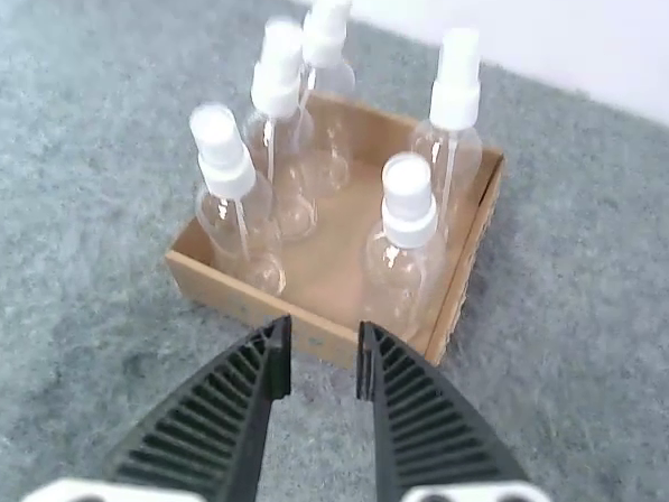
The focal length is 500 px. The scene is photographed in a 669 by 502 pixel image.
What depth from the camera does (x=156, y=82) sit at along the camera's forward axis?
0.44m

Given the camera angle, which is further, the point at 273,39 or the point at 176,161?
the point at 176,161

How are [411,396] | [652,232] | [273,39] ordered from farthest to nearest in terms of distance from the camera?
[652,232]
[273,39]
[411,396]

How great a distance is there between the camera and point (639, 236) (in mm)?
372

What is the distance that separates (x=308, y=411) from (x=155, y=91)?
0.30 metres

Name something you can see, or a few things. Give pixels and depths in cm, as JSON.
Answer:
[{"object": "box", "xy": [222, 286], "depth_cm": 28.8}]

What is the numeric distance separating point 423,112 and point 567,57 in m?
0.14

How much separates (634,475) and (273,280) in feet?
0.79

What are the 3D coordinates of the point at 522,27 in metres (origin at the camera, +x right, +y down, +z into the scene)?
(0.164, -0.195, 0.440)

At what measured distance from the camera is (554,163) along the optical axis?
41.0 centimetres

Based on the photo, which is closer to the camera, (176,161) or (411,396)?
(411,396)

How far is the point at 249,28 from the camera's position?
0.48 metres

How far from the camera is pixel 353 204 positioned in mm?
386

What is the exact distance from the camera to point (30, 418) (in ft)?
0.96

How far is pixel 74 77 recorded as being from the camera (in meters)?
0.44

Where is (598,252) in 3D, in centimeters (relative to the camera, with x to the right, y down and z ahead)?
(19.2, 0.1, 36.4)

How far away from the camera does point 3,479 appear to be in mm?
276

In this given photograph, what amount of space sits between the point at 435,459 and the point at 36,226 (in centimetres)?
35.9
